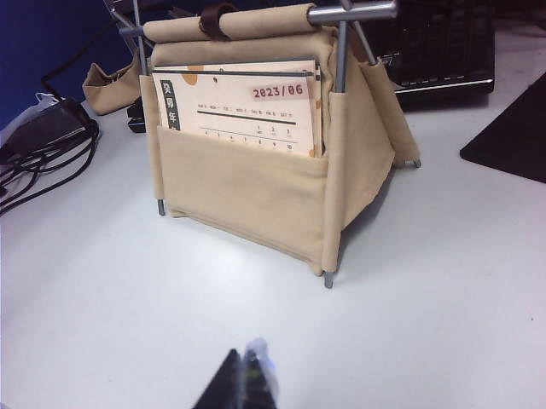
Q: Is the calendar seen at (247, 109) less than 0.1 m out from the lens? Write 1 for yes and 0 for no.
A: 0
